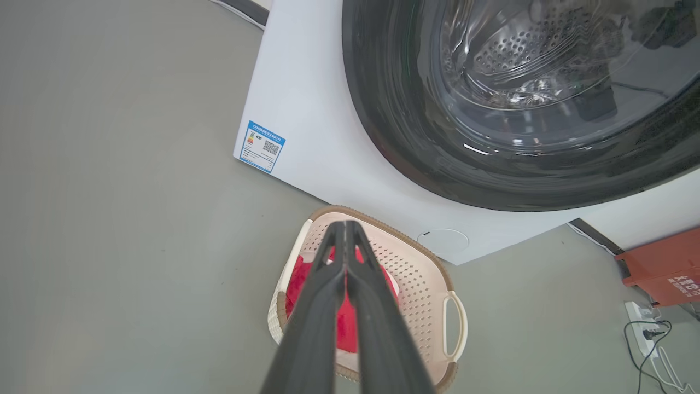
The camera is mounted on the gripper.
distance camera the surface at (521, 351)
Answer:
64.4cm
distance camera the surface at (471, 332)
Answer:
60.0cm
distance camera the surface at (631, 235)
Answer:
100.8cm
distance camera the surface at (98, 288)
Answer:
34.3cm
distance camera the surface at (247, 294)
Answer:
43.0cm
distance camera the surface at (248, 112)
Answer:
43.8cm
